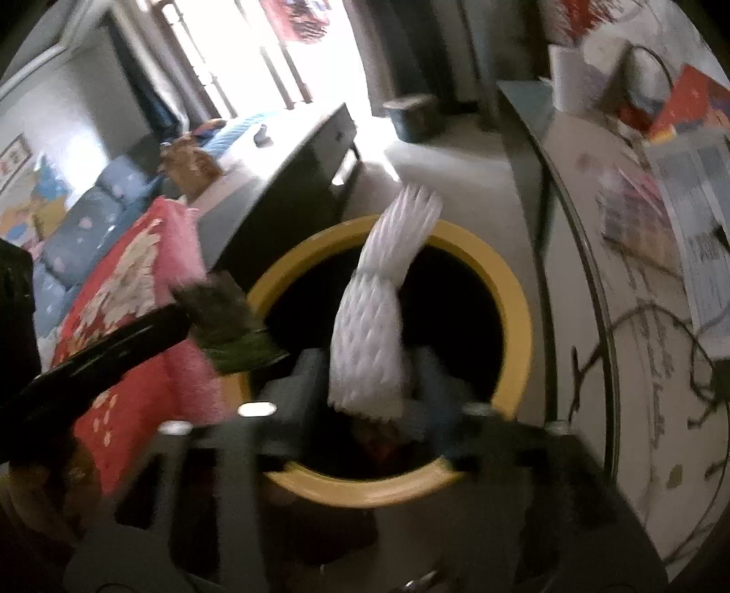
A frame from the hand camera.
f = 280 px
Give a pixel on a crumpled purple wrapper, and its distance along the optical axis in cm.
I don't see the crumpled purple wrapper anywhere in the frame.
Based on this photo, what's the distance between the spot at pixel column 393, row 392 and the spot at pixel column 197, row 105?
304.2 cm
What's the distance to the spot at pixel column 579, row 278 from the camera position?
32.4 cm
